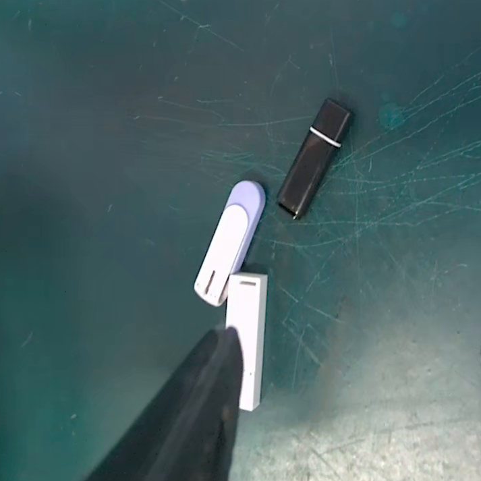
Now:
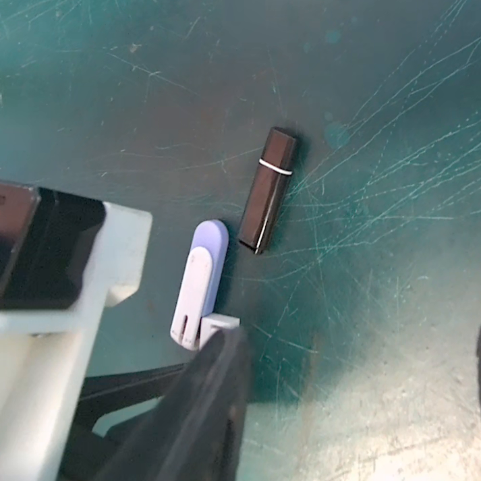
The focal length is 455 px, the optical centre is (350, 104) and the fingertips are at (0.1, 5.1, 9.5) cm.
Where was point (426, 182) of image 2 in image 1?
[476, 175]
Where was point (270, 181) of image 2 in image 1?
[319, 150]
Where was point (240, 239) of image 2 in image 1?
[280, 202]
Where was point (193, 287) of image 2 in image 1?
[225, 244]
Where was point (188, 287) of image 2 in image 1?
[218, 243]
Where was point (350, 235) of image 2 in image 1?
[393, 214]
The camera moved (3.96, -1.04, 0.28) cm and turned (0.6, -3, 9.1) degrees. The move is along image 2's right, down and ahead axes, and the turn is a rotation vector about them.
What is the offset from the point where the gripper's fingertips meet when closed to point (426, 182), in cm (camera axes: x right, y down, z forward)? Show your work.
In image 1: (476, 175)
Lens distortion: small
With the camera's turn undone = (476, 175) rotated by (-0.6, 3, -9.1) degrees = (512, 158)
Parallax in x = 512 − 426 = 86 px
Pixels from centre = 512 − 350 = 162 px
Depth = (focal length × move right − pixels from centre × move ahead) ÷ parallax = (455 × 3.96 − 162 × 0.28) ÷ 86 = (1801.8 − 45.36) ÷ 86 = 1756.44 ÷ 86 = 20.4 cm
Right of the camera ≈ 3.4 cm
Down from the camera ≈ 3.2 cm
Offset = (right, down, depth) − fingertips = (3.4, 3.2, 20.4) − (0.1, 5.1, 9.5) = (3.3, -1.9, 10.9) cm
Would closing now pinch that exact spot? no
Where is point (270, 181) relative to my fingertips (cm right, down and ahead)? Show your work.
In image 1: (319, 150)
Lens distortion: small
With the camera's turn undone = (319, 150) rotated by (-0.6, 3, -9.1) degrees = (351, 157)
Parallax in x = 351 − 270 = 81 px
Pixels from centre = 351 − 350 = 1 px
Depth = (focal length × move right − pixels from centre × move ahead) ÷ parallax = (455 × 3.96 − 1 × 0.28) ÷ 81 = (1801.8 − 0.28) ÷ 81 = 1801.52 ÷ 81 = 22.2 cm
Right of the camera ≈ -3.9 cm
Down from the camera ≈ 3.5 cm
Offset = (right, down, depth) − fingertips = (-3.9, 3.5, 22.2) − (0.1, 5.1, 9.5) = (-4.0, -1.6, 12.7) cm
Would closing now pinch that exact spot? no
